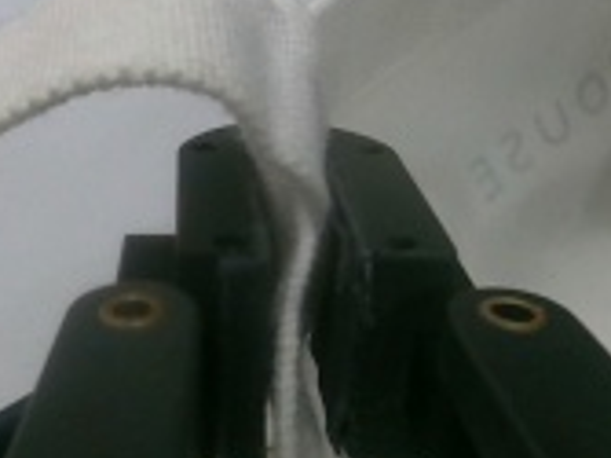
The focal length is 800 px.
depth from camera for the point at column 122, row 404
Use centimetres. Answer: About 6.6 centimetres from the camera.
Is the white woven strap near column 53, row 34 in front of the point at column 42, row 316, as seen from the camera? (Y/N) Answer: Y
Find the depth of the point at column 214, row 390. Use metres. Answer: Roughly 0.087 metres.
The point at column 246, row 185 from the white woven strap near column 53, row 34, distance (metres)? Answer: The distance is about 0.030 metres.
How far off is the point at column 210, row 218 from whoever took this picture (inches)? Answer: About 3.7 inches from the camera.
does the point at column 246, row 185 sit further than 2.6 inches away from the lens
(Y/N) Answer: Y
